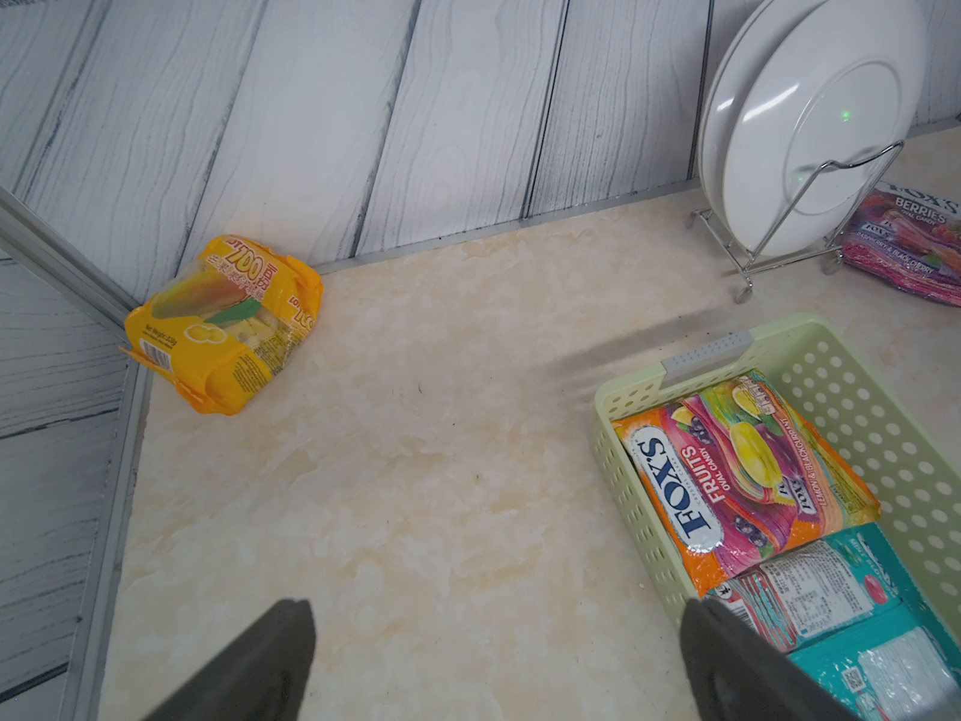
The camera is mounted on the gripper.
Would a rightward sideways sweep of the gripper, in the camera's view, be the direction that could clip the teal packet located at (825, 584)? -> yes
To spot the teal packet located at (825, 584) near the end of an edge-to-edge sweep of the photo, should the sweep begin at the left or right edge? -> left
